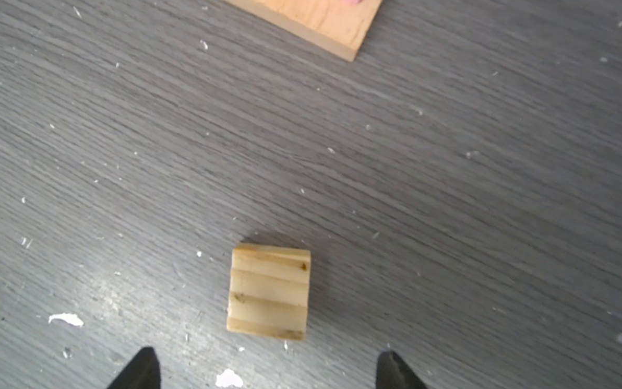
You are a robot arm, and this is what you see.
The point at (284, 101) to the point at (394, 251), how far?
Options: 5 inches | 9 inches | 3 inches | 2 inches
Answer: 3 inches
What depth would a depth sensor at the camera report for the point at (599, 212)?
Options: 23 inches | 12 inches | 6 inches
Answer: 6 inches
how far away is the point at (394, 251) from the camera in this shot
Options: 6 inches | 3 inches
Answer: 6 inches
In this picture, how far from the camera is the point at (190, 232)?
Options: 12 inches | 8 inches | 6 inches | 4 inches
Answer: 6 inches
